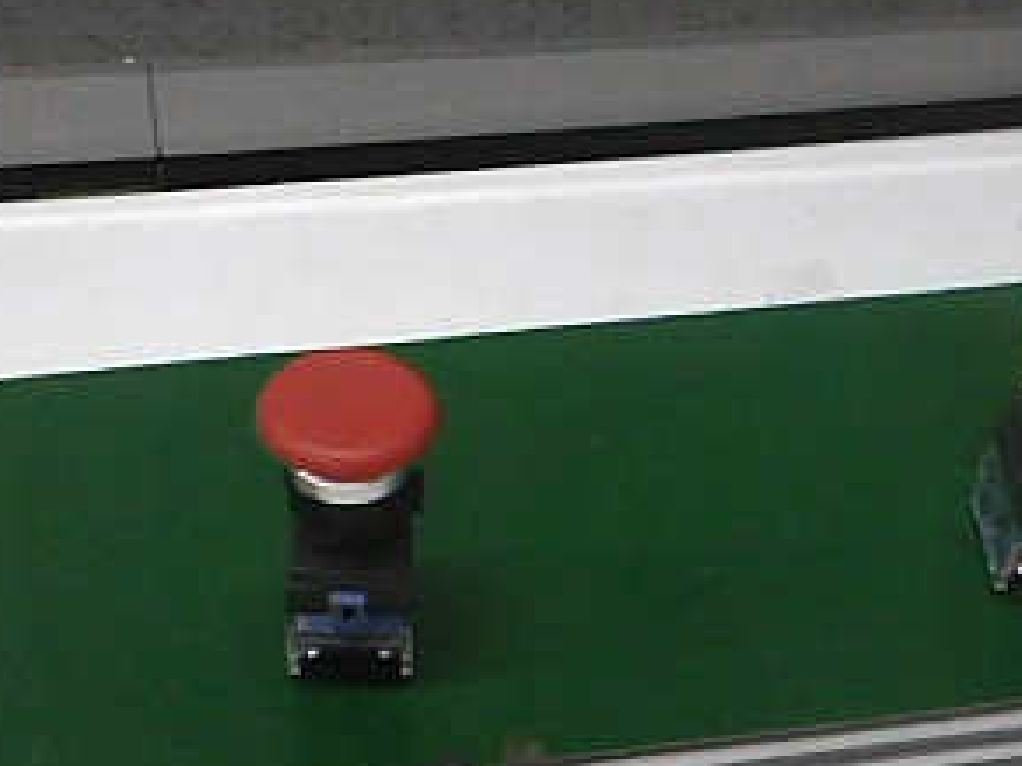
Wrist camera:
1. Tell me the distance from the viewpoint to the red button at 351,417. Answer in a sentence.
The red button at 351,417 has a depth from the camera of 36.5 centimeters.
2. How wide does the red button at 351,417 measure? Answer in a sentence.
Side to side, the width of the red button at 351,417 is about 3.9 centimeters.
